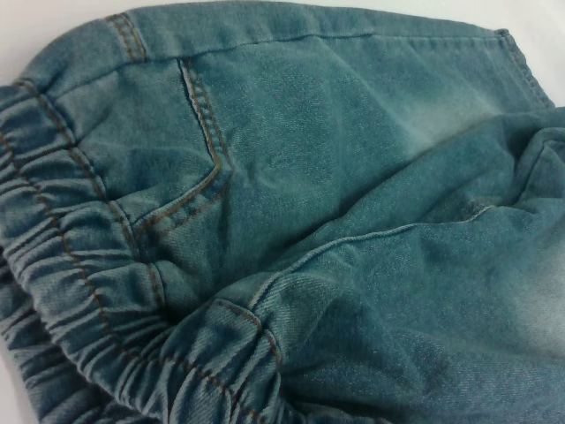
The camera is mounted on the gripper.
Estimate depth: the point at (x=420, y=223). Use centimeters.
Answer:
29.4 centimeters
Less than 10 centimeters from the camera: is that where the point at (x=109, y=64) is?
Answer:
nope
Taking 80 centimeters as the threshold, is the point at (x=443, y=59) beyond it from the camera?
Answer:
nope
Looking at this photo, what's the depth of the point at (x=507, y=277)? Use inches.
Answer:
12.4 inches
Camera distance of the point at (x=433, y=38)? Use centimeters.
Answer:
41.9 centimeters
